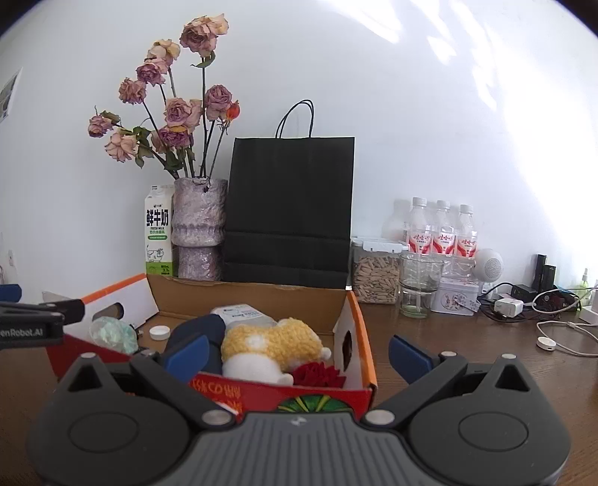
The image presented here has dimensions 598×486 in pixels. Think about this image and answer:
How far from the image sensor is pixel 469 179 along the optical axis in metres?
0.57

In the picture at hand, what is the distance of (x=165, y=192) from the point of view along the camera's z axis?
1.945ft

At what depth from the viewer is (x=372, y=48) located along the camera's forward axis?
0.53 metres

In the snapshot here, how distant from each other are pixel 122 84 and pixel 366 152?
0.59 m

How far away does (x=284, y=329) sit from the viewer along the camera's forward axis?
0.905 feet

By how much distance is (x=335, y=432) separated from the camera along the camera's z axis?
0.168ft

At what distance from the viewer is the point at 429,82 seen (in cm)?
53.0

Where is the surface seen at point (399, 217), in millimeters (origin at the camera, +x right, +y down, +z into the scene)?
(236, -124, 616)

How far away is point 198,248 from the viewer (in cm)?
58.0

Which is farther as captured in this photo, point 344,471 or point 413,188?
point 413,188

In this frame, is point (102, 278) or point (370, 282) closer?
point (370, 282)

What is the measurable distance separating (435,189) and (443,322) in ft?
1.05

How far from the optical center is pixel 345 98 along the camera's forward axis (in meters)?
0.57

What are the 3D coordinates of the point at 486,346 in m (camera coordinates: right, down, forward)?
(0.297, 0.122, 0.356)

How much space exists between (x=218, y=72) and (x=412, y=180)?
58.0 centimetres

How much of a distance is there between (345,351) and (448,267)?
40.1 centimetres

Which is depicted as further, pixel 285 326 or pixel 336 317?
pixel 336 317
